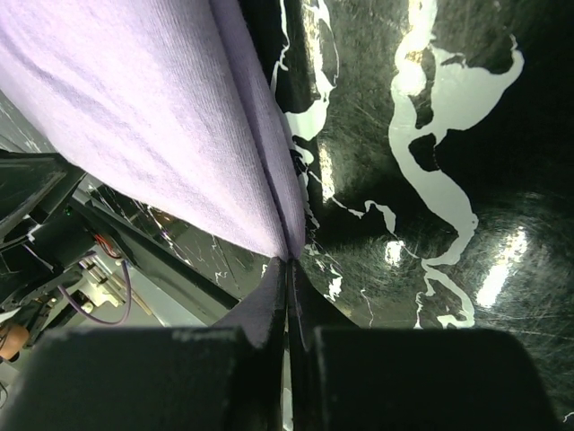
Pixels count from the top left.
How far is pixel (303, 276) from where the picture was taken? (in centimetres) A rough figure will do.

About 12 centimetres.

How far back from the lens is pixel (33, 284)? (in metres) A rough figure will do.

0.43 metres from the camera.

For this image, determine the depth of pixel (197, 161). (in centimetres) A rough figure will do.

That's 13 centimetres.

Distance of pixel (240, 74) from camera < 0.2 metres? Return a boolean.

True

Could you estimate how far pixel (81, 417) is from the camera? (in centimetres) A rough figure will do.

It's about 3 centimetres away.

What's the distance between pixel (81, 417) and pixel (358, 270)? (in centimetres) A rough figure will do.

Looks like 12 centimetres.

